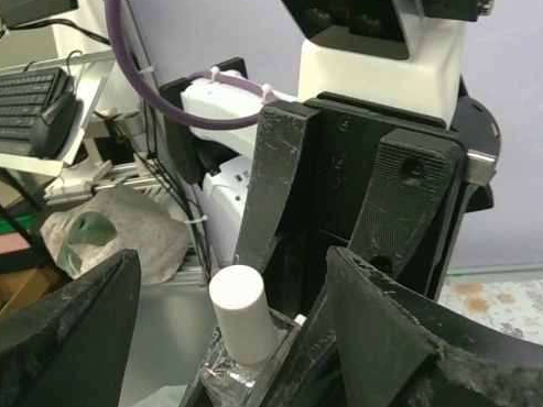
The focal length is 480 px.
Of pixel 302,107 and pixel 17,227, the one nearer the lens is pixel 302,107.
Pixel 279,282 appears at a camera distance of 18 centimetres.
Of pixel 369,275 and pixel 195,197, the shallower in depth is pixel 369,275.
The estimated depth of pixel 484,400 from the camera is 6 centimetres.
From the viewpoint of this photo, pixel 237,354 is 15 centimetres away.
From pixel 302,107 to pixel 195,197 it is 63 centimetres.
